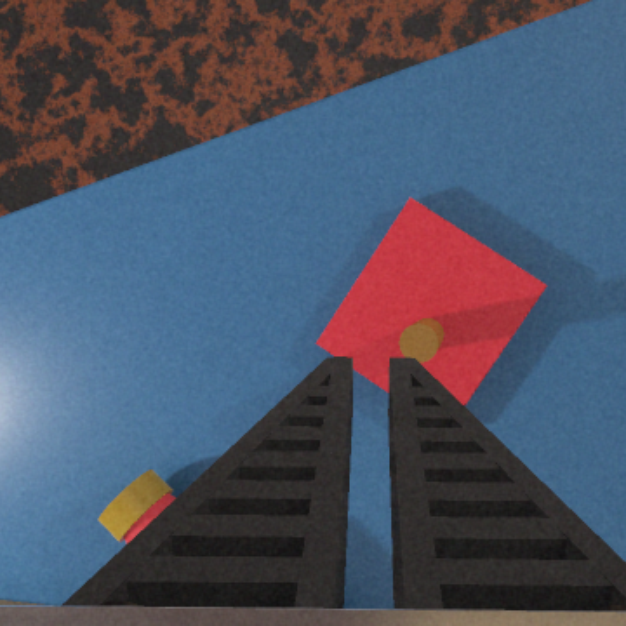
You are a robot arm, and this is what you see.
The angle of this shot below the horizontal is 76°.
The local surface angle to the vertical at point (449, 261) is 90°.
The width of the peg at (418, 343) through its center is 0.014 m.
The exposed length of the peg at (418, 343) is 0.046 m.
